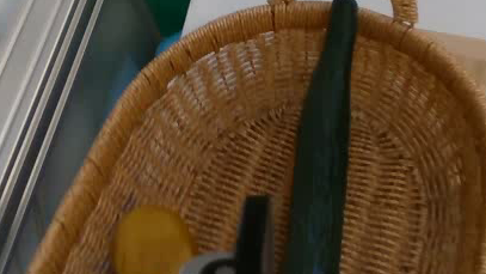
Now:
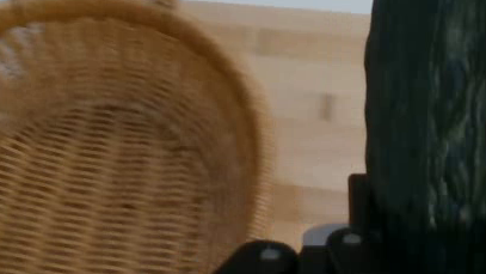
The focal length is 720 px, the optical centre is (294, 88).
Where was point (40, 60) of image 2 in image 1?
[281, 63]
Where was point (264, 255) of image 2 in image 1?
on the gripper
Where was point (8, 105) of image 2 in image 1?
[249, 100]
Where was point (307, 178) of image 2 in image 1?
out of view
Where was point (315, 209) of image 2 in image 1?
out of view
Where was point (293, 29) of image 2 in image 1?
out of view
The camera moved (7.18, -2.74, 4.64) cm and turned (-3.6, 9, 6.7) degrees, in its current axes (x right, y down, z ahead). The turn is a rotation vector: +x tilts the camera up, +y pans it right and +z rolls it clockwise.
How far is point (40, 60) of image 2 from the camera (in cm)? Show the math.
In image 1: (281, 63)
Lens distortion: small
With the camera's turn undone = (281, 63) rotated by (3.6, -9, -6.7) degrees = (161, 25)
Shift in x = 161 - 40 = 121 px
Pixels from centre = 161 - 294 = -133 px
Depth = (focal length × move right - pixels from centre × move ahead) / shift = (720 × 7.18 - (-133) × 4.64) / 121 = (5169.6 - (-617.12)) / 121 = 5786.72 / 121 = 47.8 cm
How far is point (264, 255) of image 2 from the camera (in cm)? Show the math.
In image 1: it moves with the camera, so can't triangulate
Depth ≈ 13.4 cm
